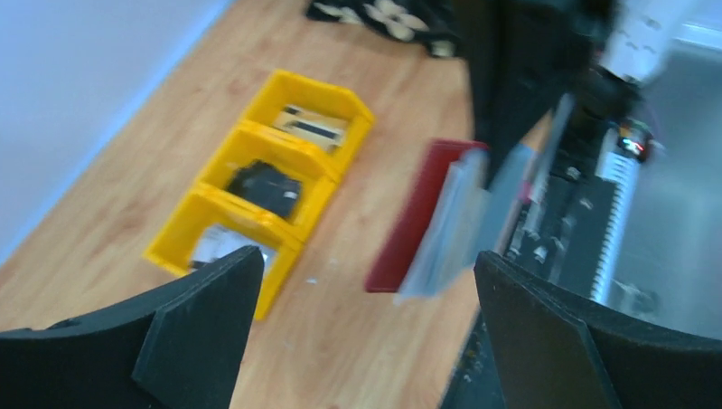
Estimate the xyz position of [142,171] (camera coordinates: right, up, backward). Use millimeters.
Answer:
(-382, 58, -680)

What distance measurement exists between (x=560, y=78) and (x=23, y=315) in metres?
0.76

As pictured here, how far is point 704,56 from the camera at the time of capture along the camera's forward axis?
66.6cm

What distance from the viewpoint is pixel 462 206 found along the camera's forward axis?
0.21 meters

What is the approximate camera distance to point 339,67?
73.6 centimetres

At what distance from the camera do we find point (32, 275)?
24.18 inches

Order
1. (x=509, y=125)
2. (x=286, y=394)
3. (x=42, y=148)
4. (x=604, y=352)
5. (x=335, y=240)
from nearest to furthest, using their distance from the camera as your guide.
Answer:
(x=604, y=352), (x=509, y=125), (x=286, y=394), (x=335, y=240), (x=42, y=148)

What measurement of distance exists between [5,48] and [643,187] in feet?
3.09

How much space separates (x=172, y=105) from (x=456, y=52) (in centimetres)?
54.2

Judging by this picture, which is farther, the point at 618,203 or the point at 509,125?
the point at 618,203

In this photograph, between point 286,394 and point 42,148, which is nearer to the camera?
point 286,394

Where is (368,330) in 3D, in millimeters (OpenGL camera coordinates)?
(10, -171, -528)

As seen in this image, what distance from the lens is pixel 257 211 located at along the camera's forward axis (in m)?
0.53

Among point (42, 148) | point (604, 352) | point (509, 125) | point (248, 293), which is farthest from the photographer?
point (42, 148)

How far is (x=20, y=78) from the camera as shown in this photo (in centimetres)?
57.4

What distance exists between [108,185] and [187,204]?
226 millimetres

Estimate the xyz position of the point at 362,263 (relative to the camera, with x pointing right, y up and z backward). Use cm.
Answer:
(0.3, -8.6, -56.9)

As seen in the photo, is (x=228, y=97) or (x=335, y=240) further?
(x=228, y=97)

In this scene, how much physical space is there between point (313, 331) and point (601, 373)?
1.642ft

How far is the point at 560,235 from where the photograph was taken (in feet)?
1.82

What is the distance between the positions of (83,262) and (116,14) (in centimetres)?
42.0

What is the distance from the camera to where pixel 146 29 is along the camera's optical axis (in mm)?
722

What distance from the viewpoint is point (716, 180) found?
1.864 feet
